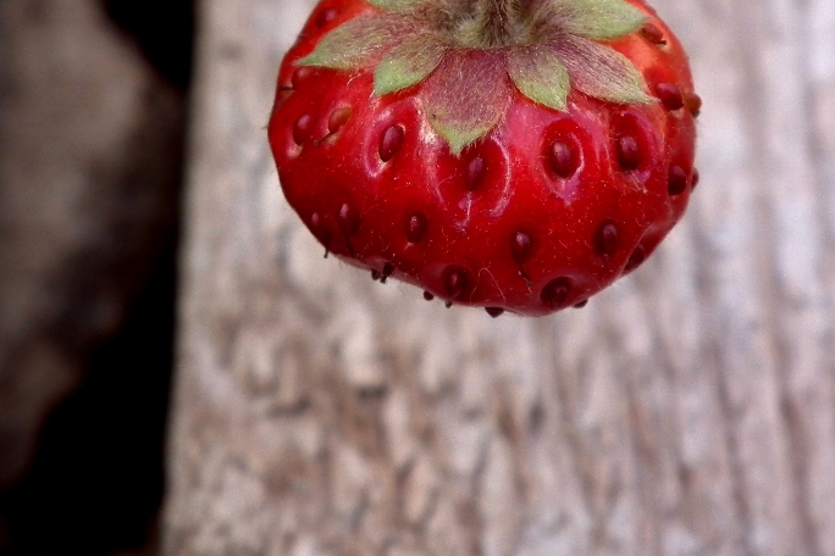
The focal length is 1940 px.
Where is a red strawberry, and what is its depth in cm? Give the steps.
Pixel: (488, 126)
Edges: (276, 96), (694, 151)
Apparent size = sqrt((694 - 276)^2 + (151 - 96)^2) = 422 px
Physical size ≈ 1.8 cm
Distance = focal length * physical size / apparent size = 1940 * 1.8 / 422 = 8.3 cm
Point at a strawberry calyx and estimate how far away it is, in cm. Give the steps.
Pixel: (470, 46)
Edges: (324, 37), (636, 29)
Apparent size = sqrt((636 - 324)^2 + (37 - 29)^2) = 312 px
Physical size ≈ 1.4 cm
Distance = focal length * physical size / apparent size = 1940 * 1.4 / 312 = 8.7 cm
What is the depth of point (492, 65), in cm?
8.3
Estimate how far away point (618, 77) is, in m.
0.084
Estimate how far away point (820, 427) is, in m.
0.110
